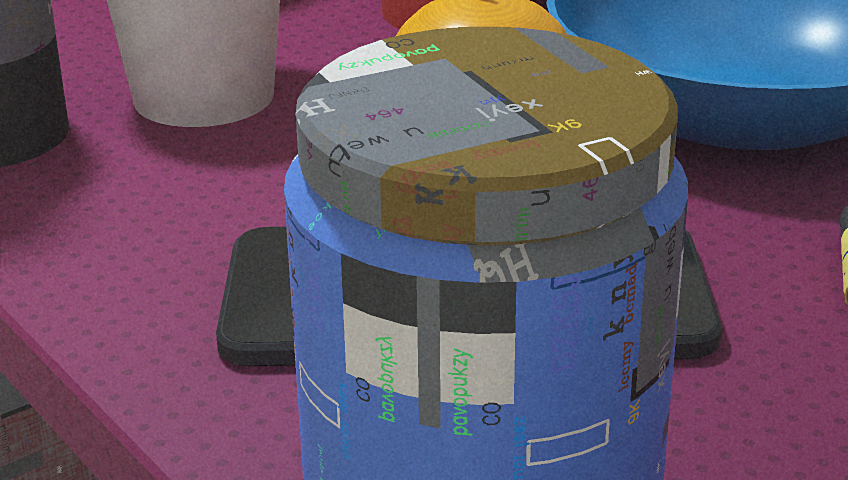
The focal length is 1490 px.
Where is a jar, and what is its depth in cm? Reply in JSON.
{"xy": [485, 260], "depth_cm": 28.9}
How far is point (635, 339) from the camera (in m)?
0.309
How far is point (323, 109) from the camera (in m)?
0.310
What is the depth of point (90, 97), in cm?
60.7
